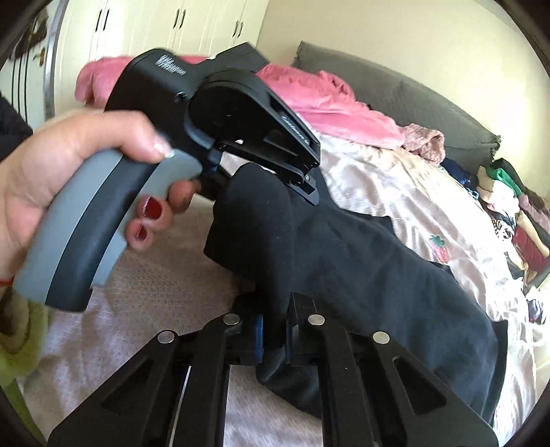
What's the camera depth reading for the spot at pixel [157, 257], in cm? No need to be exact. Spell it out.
sixteen centimetres
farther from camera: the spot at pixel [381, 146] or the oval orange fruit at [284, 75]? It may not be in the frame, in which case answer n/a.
n/a
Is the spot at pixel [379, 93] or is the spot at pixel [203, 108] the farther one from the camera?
the spot at pixel [379, 93]
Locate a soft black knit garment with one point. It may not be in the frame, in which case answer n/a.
[361, 261]
